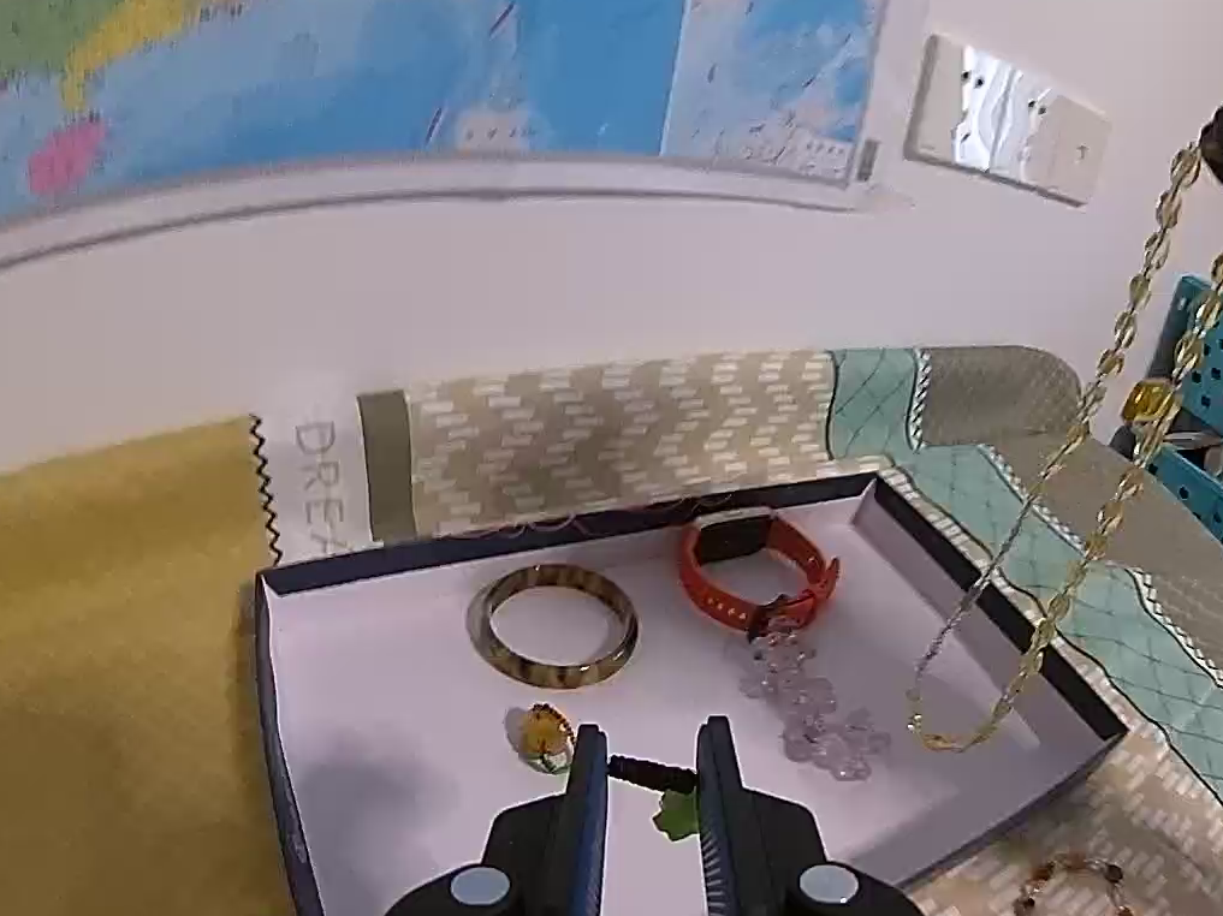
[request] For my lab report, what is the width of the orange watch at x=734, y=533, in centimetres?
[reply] 6.7 cm
